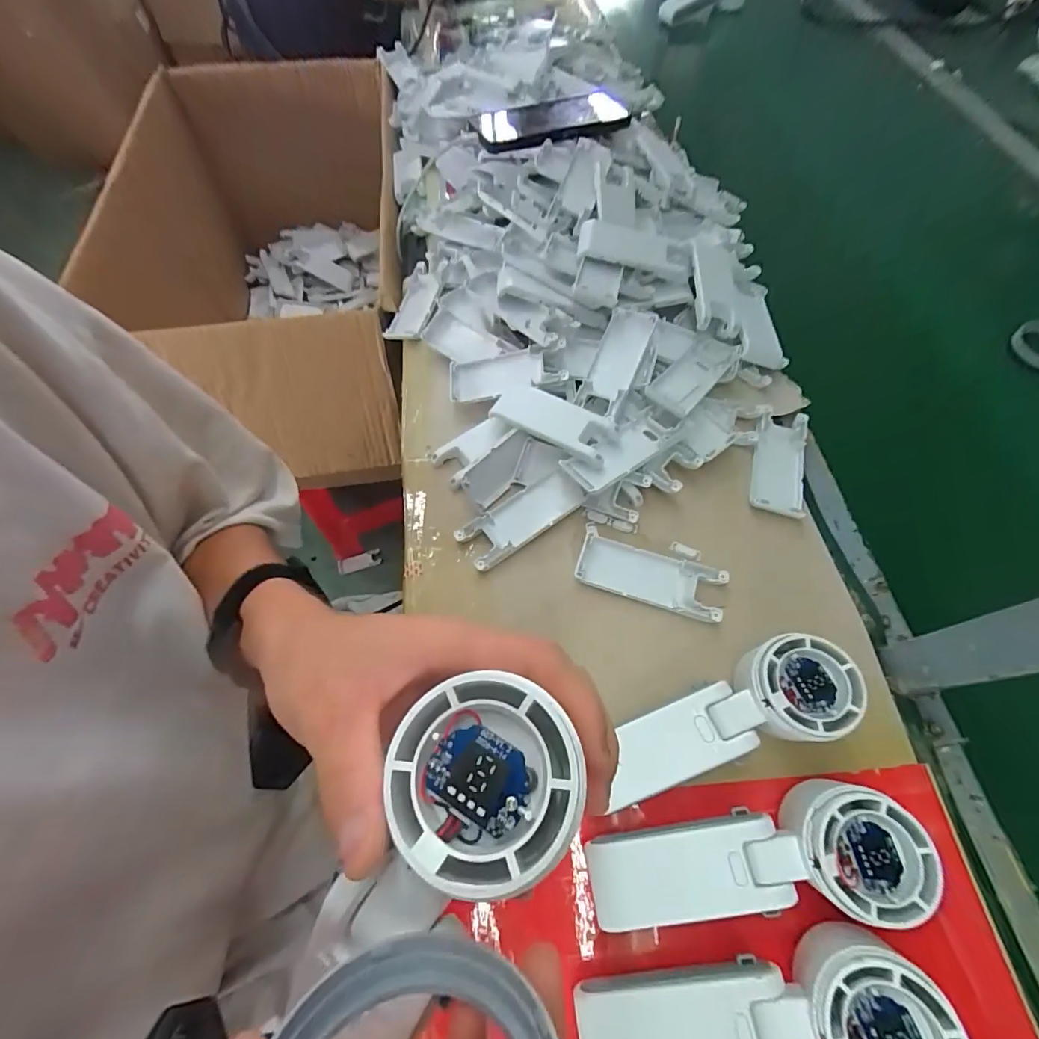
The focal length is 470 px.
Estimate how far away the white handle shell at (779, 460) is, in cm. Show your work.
Edges: (799, 413), (795, 519)
Physical size: about 8.7 cm
Size in pixels = sqrt((799 - 795)^2 + (519 - 413)^2) = 106 px
Distance = focal length * physical size / size in pixels = 470 * 8.7 / 106 = 38.6 cm
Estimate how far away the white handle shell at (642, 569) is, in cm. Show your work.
Edges: (576, 564), (723, 614)
Physical size: about 11.4 cm
Size in pixels = sqrt((723 - 576)^2 + (614 - 564)^2) = 155 px
Distance = focal length * physical size / size in pixels = 470 * 11.4 / 155 = 34.6 cm
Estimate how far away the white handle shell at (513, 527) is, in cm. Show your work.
Edges: (474, 566), (584, 492)
Physical size: about 10.5 cm
Size in pixels = sqrt((584 - 474)^2 + (566 - 492)^2) = 133 px
Distance = focal length * physical size / size in pixels = 470 * 10.5 / 133 = 37.1 cm
